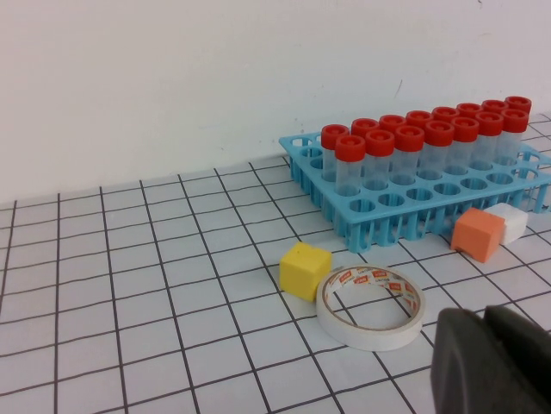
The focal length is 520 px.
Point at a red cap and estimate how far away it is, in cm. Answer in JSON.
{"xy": [408, 137], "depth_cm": 51.8}
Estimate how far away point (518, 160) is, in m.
0.603
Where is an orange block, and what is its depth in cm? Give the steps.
Location: (479, 228)
Endpoints: (454, 226), (498, 242)
Size in pixels = sqrt((498 - 454)**2 + (242 - 226)**2) = 47 px
Physical size ~ 4.4 cm
Distance = focal length * physical size / size in pixels = 520 * 4.4 / 47 = 48.7 cm
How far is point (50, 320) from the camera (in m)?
0.452
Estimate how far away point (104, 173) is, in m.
0.641
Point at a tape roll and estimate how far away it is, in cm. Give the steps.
Location: (364, 338)
Endpoints: (317, 300), (422, 316)
Size in pixels = sqrt((422 - 317)**2 + (316 - 300)**2) = 106 px
Physical size ~ 8.7 cm
Distance = focal length * physical size / size in pixels = 520 * 8.7 / 106 = 42.7 cm
